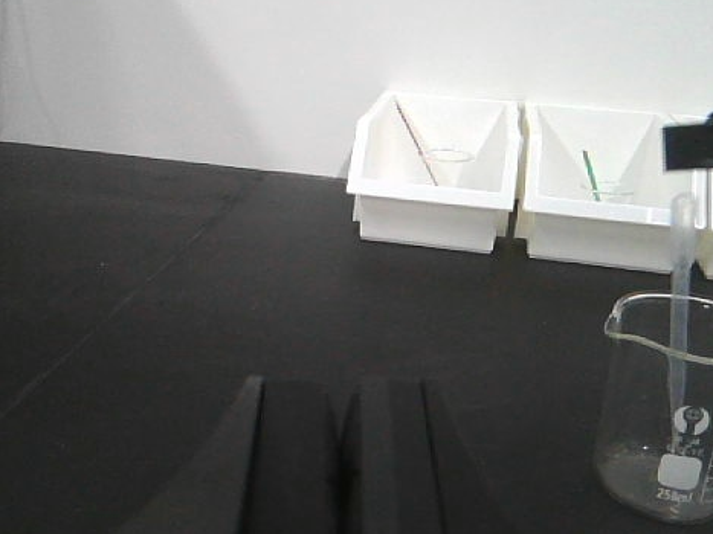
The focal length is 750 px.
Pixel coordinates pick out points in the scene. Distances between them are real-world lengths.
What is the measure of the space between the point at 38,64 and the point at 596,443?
2.656 feet

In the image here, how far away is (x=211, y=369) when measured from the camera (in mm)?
492

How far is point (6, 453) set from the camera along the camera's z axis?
40.2 cm

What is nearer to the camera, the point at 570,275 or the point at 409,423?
the point at 409,423

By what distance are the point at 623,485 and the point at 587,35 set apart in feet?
1.918

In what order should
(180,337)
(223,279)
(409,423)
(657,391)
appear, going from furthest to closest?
(223,279)
(180,337)
(657,391)
(409,423)

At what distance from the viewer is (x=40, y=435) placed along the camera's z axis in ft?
1.370

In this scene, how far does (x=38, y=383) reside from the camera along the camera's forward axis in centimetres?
46.6

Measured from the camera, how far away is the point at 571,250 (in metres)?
0.708

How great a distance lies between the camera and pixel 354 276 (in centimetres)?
64.8

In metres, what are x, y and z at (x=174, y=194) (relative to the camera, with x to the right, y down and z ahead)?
(-0.199, -0.080, 0.826)

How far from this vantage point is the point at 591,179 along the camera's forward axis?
34.07 inches

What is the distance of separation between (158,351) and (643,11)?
63.2 cm

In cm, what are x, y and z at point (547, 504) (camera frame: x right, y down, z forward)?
(9.7, 12.1, 39.3)

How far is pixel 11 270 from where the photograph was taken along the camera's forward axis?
0.618 meters

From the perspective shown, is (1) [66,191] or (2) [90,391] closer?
(2) [90,391]

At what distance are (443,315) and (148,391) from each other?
23.5 cm

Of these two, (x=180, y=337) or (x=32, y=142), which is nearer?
(x=180, y=337)

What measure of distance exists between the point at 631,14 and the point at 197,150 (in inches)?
20.74

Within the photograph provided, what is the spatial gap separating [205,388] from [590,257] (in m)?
0.399

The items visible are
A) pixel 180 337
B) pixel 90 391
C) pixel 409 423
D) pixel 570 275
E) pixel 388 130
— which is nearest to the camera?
pixel 409 423

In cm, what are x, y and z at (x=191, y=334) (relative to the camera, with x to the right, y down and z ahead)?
(-11.6, 4.8, 53.5)

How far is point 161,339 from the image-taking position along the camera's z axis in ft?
1.723
